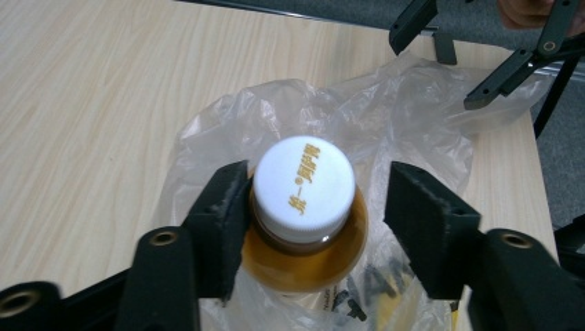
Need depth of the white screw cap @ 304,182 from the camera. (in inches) 2.9in
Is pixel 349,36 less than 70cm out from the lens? yep
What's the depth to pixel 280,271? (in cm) 9.0cm
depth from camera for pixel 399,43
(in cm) 20.9cm
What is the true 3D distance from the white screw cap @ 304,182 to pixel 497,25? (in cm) 154.7cm
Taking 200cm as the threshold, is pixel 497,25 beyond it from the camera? nope
